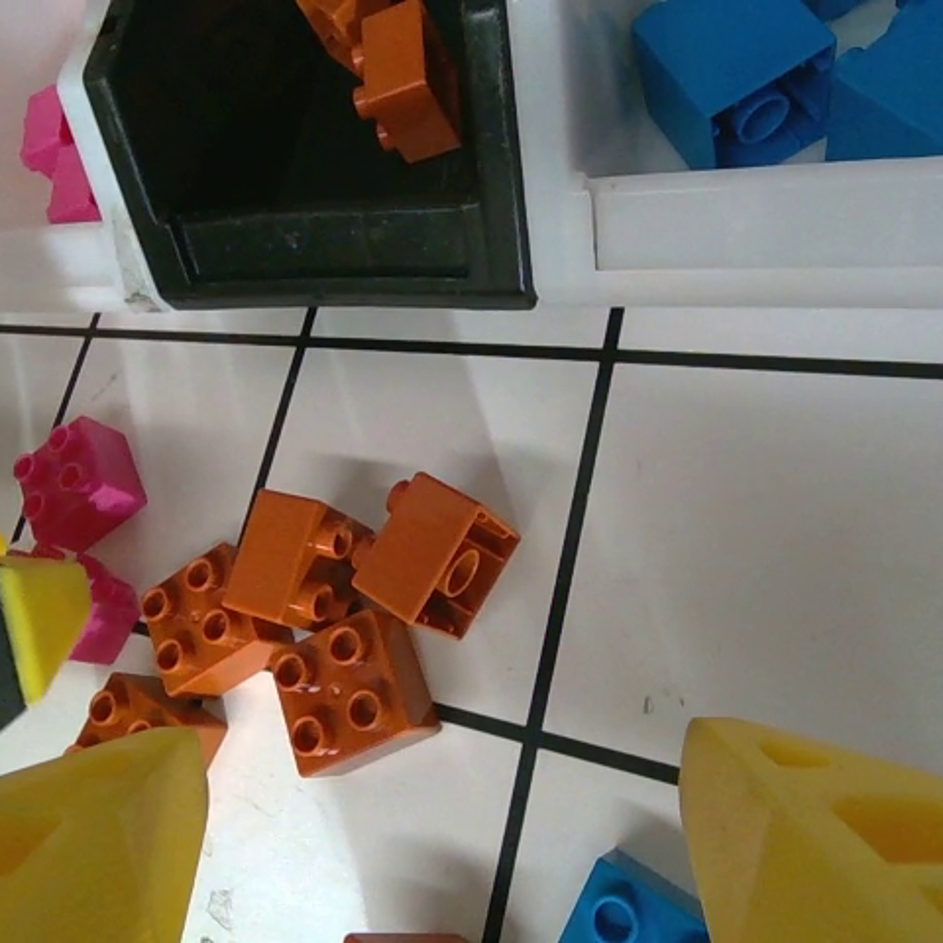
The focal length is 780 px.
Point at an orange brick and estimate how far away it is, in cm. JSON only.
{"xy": [437, 558], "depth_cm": 17.4}
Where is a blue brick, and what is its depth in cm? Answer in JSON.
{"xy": [733, 69], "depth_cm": 17.8}
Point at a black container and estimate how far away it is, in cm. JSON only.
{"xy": [183, 118], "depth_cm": 22.7}
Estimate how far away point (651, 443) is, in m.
0.20
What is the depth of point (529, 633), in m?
0.19
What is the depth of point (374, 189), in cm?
25.5
